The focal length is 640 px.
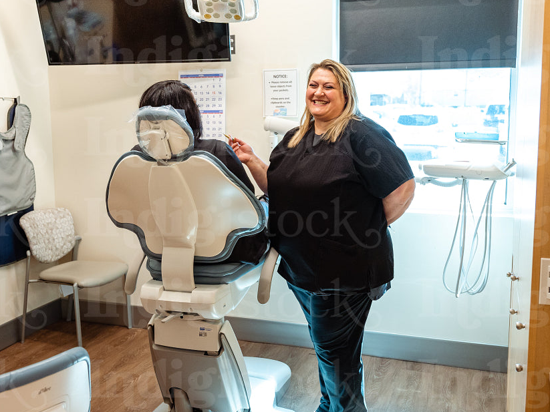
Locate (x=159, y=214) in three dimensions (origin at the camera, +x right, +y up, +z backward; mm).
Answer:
(-408, -28, -2243)

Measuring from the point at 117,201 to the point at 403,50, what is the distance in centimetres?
185

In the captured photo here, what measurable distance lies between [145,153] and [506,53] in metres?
2.01

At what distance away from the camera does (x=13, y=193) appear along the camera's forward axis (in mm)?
3663

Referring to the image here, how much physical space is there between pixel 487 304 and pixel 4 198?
272 cm

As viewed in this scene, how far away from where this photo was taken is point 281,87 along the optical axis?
3.61 meters

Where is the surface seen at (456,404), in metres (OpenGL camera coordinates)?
(0.85, -0.93, -3.10)

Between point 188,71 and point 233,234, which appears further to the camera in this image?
point 188,71

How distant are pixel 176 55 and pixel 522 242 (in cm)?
228

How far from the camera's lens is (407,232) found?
3549mm

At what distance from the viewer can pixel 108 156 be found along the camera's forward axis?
403cm

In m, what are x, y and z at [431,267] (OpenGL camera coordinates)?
(0.84, -0.33, -3.54)

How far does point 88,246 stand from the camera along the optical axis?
13.8ft

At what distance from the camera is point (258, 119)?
12.1 ft

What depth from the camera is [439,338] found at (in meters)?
3.58

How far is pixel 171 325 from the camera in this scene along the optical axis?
248cm

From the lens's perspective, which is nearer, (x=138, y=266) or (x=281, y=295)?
(x=138, y=266)

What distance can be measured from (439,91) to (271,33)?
0.97 metres

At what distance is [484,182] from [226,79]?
153 centimetres

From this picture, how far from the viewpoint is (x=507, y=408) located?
113 inches
